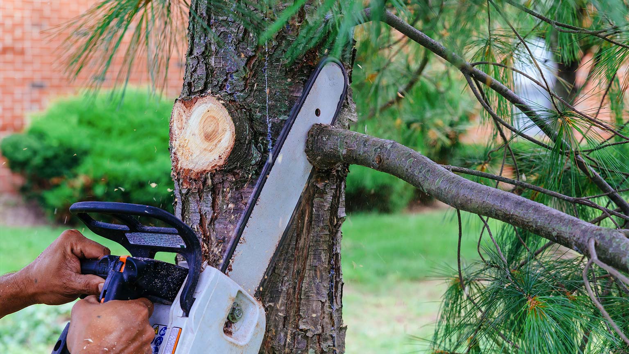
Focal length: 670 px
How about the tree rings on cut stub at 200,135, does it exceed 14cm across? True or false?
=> False.
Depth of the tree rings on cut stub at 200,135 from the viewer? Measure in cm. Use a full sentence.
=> The camera sees the tree rings on cut stub at 200,135 at a depth of 100.7cm.
